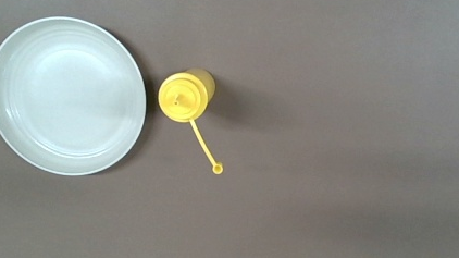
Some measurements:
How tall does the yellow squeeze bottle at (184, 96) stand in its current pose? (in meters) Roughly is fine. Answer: I'd say 0.15 meters.
